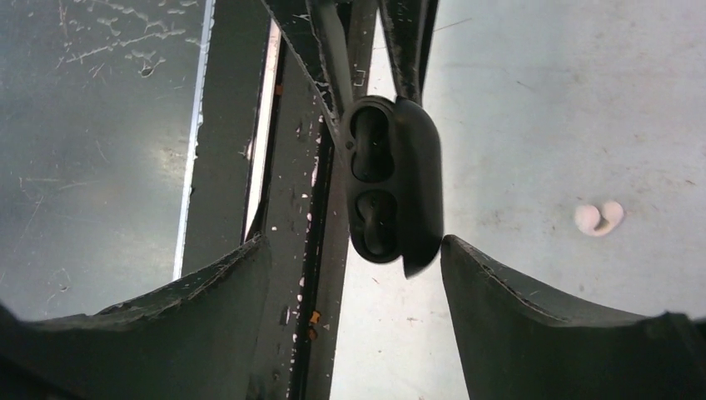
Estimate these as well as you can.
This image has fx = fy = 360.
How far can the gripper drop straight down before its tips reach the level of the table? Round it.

Roughly 13 centimeters.

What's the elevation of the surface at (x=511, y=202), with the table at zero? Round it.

Roughly 0 centimeters.

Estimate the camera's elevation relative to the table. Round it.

Roughly 27 centimeters.

